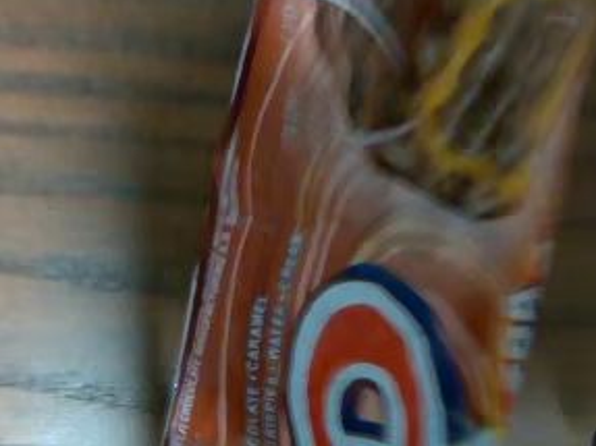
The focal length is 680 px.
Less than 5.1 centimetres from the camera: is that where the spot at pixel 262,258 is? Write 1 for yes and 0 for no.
0
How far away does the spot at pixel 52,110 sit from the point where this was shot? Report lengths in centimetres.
10.5
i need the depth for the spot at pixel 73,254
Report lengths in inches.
4.3
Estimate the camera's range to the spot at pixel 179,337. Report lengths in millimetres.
110
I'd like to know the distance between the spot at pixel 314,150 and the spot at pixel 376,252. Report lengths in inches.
0.6
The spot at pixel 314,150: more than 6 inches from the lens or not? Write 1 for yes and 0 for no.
0
